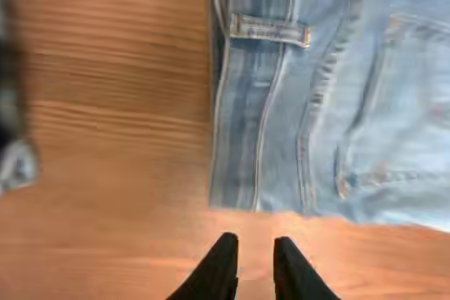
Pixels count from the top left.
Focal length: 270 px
Suppose the robot wants the back pocket to leave its view as fast as possible. Should it rotate the camera left or right?
Answer:
Left
Because of the back pocket, which side of the frame is the risky lane, right or left?
Answer:
Right
